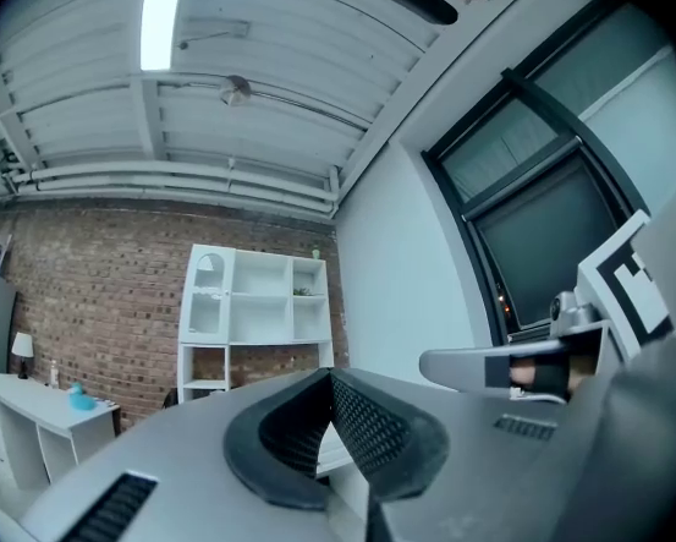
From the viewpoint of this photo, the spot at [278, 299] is 1.25 metres away.
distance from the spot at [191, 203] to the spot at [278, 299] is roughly 1.30 metres
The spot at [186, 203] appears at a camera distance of 1.37 metres.
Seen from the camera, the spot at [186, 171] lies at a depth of 1.07 metres.
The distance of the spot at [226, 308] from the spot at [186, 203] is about 1.22 metres.
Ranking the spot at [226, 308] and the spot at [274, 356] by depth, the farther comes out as the spot at [274, 356].
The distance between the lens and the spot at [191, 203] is 1.40 metres.
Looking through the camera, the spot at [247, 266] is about 1.38 metres away.
